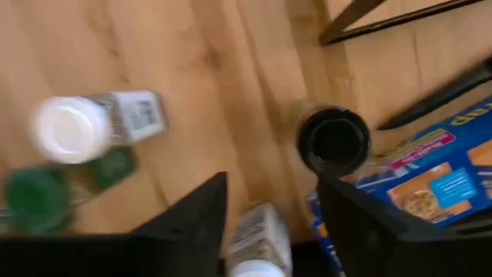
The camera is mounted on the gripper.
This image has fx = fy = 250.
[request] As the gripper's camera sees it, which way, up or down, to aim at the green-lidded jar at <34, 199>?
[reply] It's down.
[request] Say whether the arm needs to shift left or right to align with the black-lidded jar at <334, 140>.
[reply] From what I can see, right.
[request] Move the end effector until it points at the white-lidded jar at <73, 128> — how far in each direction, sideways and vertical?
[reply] Just 129 mm to the left and 5 mm up.
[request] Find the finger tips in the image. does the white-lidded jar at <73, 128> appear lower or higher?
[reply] The white-lidded jar at <73, 128> is higher in the image.
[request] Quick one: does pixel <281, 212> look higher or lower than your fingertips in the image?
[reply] In the image, pixel <281, 212> appears lower than the fingertips.
